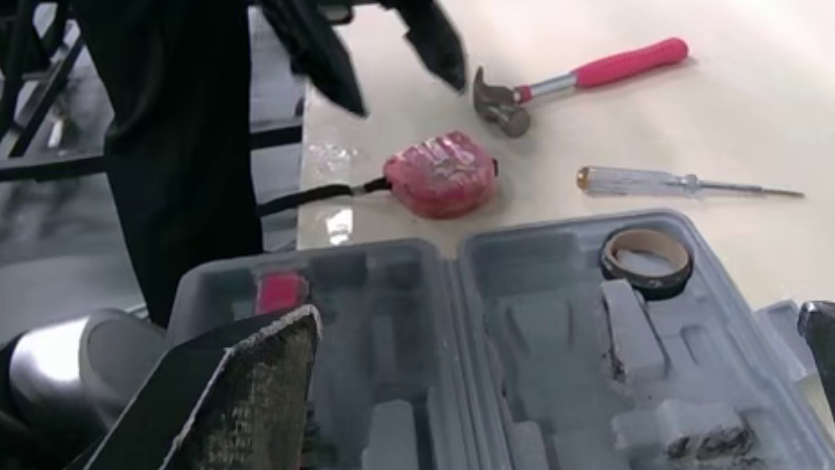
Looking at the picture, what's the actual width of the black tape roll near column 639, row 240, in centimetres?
4.4 centimetres
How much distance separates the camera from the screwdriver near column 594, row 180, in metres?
0.393 metres
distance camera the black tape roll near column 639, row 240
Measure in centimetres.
34.3 centimetres
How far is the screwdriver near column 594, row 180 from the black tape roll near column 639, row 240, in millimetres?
64 millimetres
